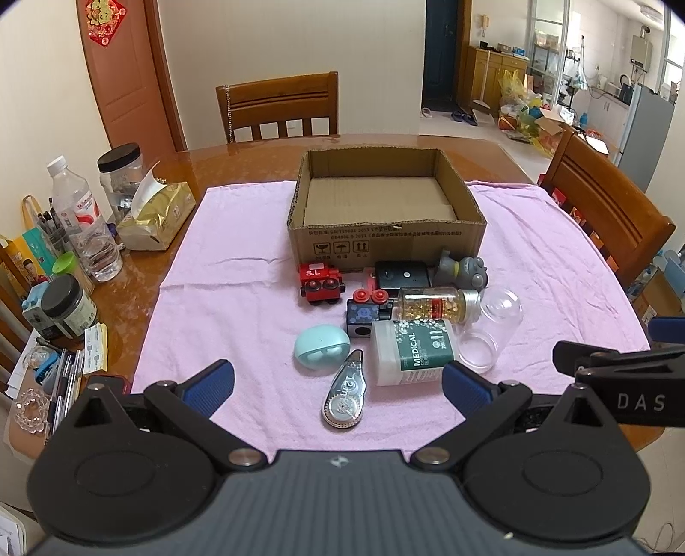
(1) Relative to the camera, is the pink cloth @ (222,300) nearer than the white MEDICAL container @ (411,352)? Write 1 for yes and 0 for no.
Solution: 0
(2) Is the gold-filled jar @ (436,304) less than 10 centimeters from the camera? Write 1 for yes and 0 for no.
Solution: 0
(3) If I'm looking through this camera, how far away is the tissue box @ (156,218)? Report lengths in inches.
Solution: Approximately 17.6 inches.
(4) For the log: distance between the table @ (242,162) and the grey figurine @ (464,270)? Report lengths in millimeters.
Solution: Approximately 543 millimeters.
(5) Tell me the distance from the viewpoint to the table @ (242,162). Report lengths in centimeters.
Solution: Approximately 66.4 centimeters.
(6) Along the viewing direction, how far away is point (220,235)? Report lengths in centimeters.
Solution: Approximately 48.6 centimeters.
